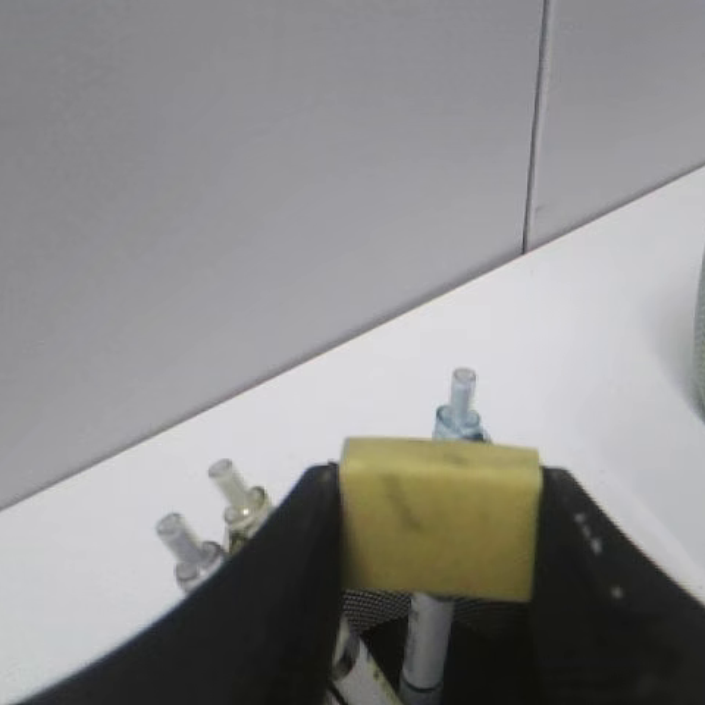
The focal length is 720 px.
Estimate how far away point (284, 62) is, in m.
0.246
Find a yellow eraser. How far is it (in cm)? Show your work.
Location: (438, 513)
Endpoints: (344, 510), (536, 524)
Apparent span = √((536 − 344)² + (524 − 510)²) = 193 px
Physical span ≈ 2.9 cm
Distance = focal length × physical span / apparent span = 720 × 2.9 / 193 = 10.8 cm
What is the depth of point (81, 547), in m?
0.283
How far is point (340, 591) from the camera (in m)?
0.112
